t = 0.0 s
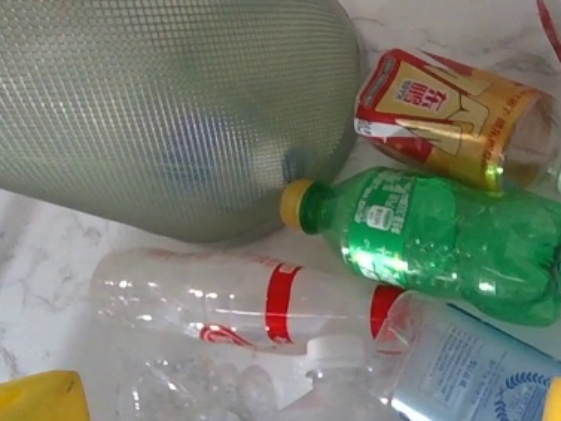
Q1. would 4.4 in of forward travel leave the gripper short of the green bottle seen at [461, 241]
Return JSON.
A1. {"result": true}

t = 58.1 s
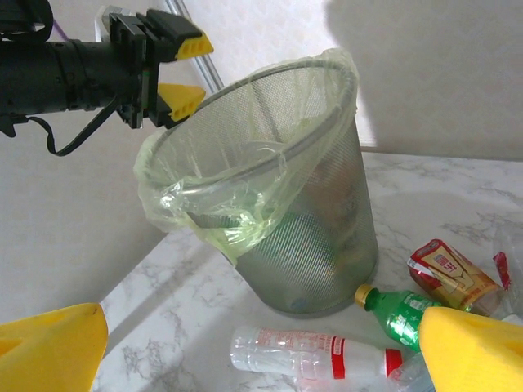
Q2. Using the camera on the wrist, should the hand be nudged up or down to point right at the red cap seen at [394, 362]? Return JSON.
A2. {"result": "down"}

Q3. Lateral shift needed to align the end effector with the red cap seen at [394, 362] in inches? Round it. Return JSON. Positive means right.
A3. {"right_in": 6}

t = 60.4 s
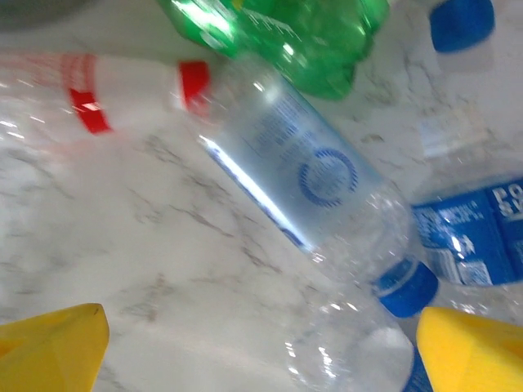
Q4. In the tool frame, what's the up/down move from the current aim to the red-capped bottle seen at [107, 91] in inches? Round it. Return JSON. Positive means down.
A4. {"down_in": -2}

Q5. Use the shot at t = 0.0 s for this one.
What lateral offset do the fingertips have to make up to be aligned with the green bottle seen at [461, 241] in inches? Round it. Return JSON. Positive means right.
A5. {"right_in": 3}

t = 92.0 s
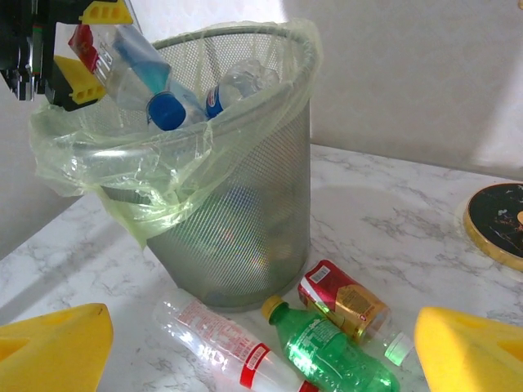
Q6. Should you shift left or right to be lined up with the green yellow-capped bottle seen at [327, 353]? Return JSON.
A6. {"result": "right"}

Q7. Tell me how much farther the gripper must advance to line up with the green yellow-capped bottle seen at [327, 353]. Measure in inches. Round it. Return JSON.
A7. {"result_in": 6}

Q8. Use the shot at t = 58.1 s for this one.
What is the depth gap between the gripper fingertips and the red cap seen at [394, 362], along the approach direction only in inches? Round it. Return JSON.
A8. {"result_in": 7}

